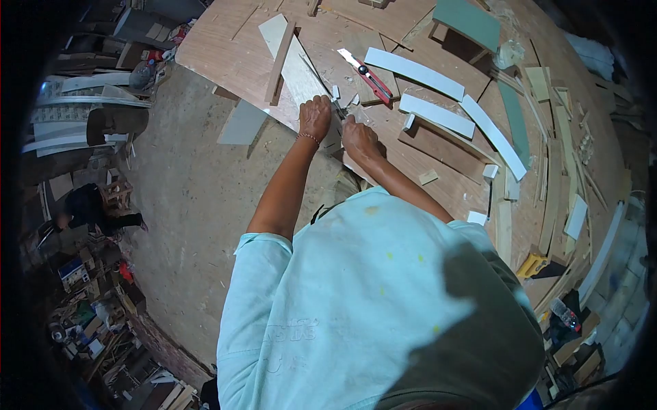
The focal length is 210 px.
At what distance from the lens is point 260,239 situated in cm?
25.7

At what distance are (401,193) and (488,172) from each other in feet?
0.89

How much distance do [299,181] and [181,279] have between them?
92.19 inches

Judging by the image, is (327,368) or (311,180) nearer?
(327,368)

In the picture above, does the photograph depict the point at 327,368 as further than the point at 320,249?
No

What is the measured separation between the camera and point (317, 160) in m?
1.28

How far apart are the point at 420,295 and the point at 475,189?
1.421 feet

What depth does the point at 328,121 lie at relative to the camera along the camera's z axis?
40.7 centimetres

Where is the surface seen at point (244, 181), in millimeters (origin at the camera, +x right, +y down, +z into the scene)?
(-671, -219, 1360)

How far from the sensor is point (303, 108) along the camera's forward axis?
1.344 ft

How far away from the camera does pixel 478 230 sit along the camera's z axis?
0.968ft

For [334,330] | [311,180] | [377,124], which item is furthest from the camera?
[311,180]

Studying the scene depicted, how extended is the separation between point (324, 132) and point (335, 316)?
0.34 meters

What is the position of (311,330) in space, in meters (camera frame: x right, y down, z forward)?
(-0.028, 0.115, 0.180)

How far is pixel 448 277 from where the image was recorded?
7.75 inches

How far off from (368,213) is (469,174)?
1.125 feet

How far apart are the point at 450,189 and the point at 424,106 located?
0.22 m

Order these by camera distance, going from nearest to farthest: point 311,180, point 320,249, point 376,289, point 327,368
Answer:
point 327,368
point 376,289
point 320,249
point 311,180

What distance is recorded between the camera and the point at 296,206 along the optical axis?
1.074 ft

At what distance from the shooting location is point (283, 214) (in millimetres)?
299

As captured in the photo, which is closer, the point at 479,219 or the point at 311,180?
the point at 479,219

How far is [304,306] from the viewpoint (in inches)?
7.92

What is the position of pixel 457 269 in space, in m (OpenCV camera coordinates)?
(0.130, 0.063, 0.200)
